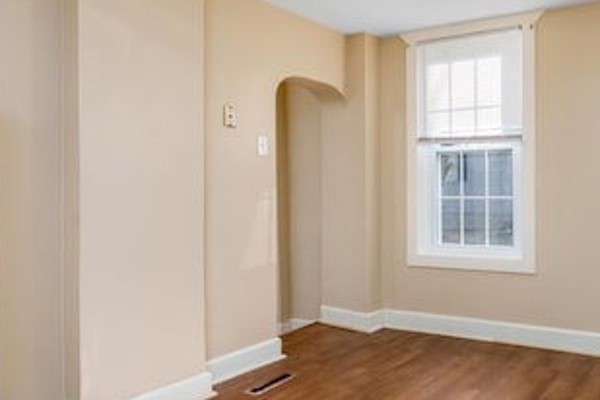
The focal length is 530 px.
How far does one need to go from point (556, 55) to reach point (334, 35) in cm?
181

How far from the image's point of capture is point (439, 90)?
4.25 m

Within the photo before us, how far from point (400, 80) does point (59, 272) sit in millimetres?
2875

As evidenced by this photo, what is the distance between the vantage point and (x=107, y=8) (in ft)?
9.39

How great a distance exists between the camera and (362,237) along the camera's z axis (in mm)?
4496

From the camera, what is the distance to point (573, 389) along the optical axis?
115 inches

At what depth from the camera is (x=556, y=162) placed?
361cm

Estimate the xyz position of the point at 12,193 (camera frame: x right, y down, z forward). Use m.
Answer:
(-1.23, -0.04, 2.71)

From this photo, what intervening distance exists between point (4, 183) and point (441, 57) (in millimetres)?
3076

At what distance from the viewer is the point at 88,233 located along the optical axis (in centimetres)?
280

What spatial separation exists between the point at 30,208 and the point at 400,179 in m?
2.69

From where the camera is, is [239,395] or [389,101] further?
[389,101]

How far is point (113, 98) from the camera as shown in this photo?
2889 mm

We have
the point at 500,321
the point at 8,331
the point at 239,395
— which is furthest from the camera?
the point at 500,321

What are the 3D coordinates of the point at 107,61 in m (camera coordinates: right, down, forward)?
(-0.90, -0.69, 2.86)

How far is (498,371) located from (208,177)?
2226 mm

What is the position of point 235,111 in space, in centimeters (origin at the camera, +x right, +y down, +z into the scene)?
(-38, -58, 364)

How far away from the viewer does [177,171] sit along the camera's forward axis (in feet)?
10.4

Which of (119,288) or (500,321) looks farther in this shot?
(500,321)

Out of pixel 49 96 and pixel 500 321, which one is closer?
pixel 49 96

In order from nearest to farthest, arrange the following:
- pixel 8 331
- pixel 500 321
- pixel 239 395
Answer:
1. pixel 8 331
2. pixel 239 395
3. pixel 500 321

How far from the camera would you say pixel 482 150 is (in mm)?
4073

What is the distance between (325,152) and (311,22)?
113cm
